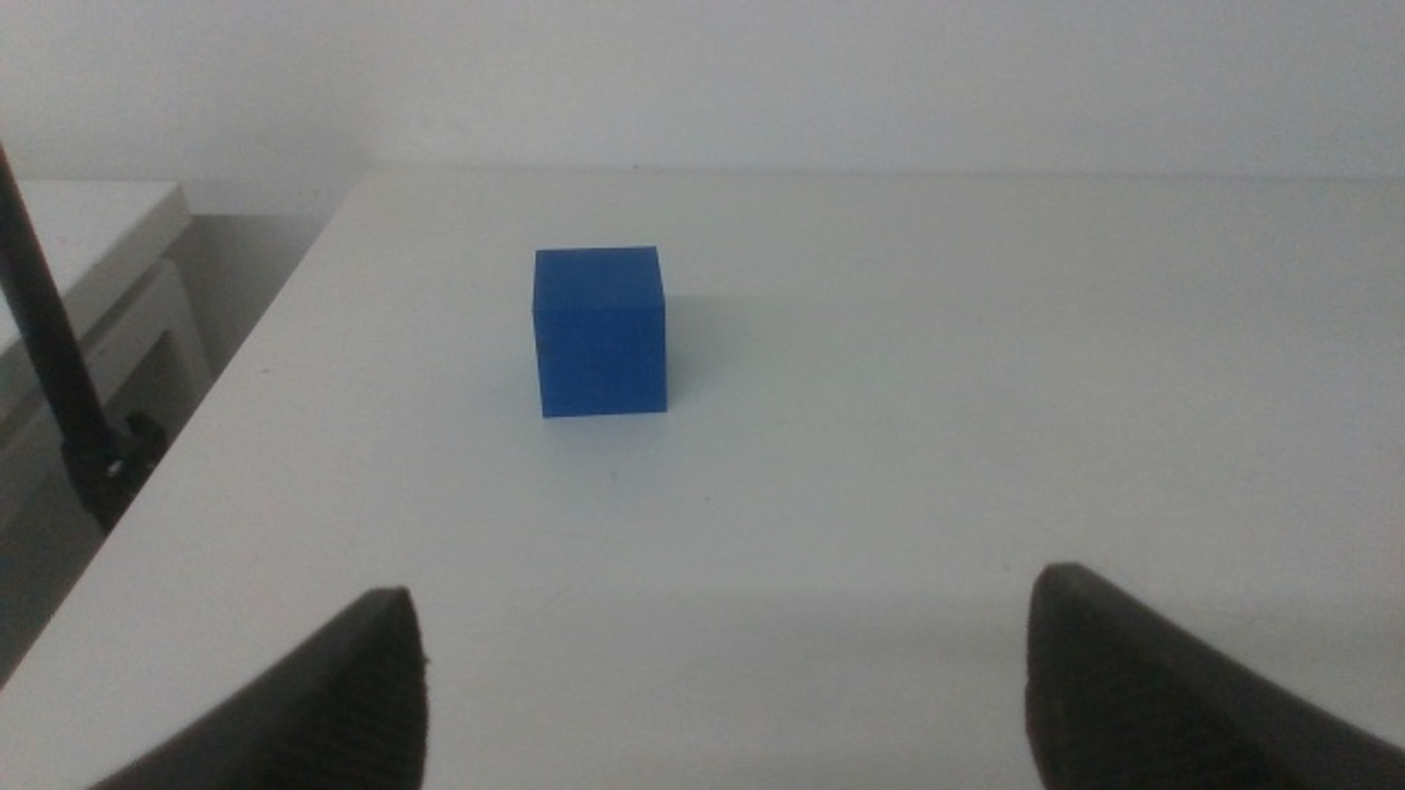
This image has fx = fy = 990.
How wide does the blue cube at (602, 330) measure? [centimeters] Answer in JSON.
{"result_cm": 4.9}
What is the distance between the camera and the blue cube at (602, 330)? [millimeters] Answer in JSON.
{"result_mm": 379}
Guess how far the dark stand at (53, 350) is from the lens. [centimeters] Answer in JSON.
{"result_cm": 43.2}
